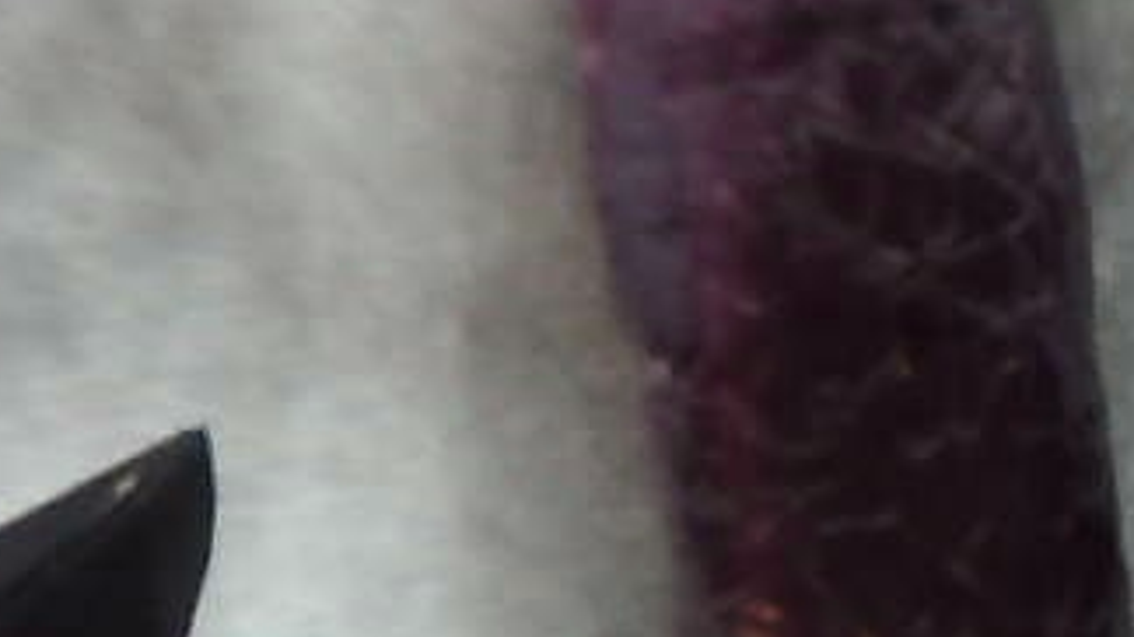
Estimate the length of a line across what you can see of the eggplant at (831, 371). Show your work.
Actual span ≈ 3.8 cm
Edge pixels: (649, 405), (1090, 323)
Apparent span = √((1090 − 649)² + (405 − 323)²) = 449 px
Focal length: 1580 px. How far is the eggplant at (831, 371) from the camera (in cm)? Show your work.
Distance = focal length × actual span / apparent span = 1580 × 3.8 / 449 = 13.4 cm
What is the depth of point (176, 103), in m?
0.167
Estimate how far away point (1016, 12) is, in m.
0.132
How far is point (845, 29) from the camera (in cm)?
12.9
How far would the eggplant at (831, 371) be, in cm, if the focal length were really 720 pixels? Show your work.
Distance = focal length × actual span / apparent span = 720 × 3.8 / 449 = 6.1 cm
